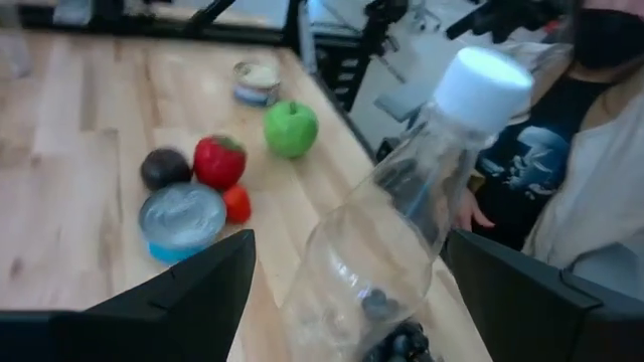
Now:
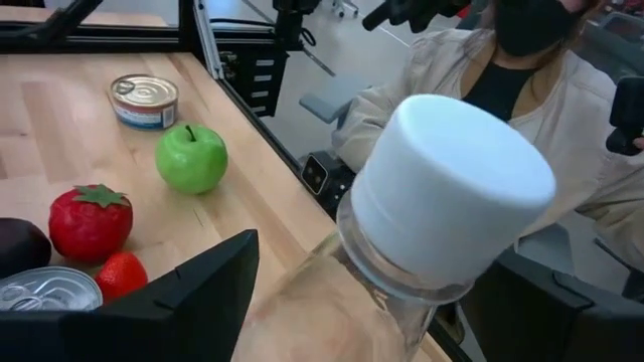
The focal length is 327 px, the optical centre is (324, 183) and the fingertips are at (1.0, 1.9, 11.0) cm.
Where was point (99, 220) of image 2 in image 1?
[226, 159]
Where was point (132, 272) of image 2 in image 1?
[244, 200]
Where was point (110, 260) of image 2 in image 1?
[229, 190]
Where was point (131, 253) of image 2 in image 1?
[243, 188]
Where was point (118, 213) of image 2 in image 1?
[239, 157]
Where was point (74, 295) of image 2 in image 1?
[208, 205]
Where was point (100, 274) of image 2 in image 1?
[223, 196]
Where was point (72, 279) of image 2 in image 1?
[207, 194]
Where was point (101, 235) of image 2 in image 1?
[226, 170]
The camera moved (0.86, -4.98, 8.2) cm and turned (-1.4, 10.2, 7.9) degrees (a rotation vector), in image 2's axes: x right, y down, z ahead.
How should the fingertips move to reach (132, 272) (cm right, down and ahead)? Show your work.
In image 1: (244, 200)
Lens distortion: small
Corrected for the turn = (244, 200) rotated by (1.4, -10.2, -7.9) degrees = (182, 208)
Parallax in y = 208 - 272 = -64 px
Pixels from centre = 208 - 183 = 25 px
Depth = (focal length * move down - pixels from centre * move ahead) / parallax = (327 * (-4.98) - 25 * 8.2) / (-64) = (-1628.46 - 205) / (-64) = -1833.46 / (-64) = 28.6 cm
Right of the camera: about -17.0 cm
Down from the camera: about 7.7 cm
From the fingertips = (right, down, depth) - fingertips = (-17.0, 7.7, 28.6) - (1.0, 1.9, 11.0) = (-18.0, 5.8, 17.6) cm
Between the fingers? no
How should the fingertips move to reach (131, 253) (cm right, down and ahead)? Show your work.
In image 1: (243, 188)
Lens distortion: small
Corrected for the turn = (243, 188) rotated by (1.4, -10.2, -7.9) degrees = (179, 196)
Parallax in y = 196 - 253 = -57 px
Pixels from centre = 196 - 183 = 13 px
Depth = (focal length * move down - pixels from centre * move ahead) / parallax = (327 * (-4.98) - 13 * 8.2) / (-57) = (-1628.46 - 106.6) / (-57) = -1735.06 / (-57) = 30.4 cm
Right of the camera: about -18.1 cm
Down from the camera: about 6.6 cm
From the fingertips = (right, down, depth) - fingertips = (-18.1, 6.6, 30.4) - (1.0, 1.9, 11.0) = (-19.1, 4.7, 19.4) cm
Between the fingers? no
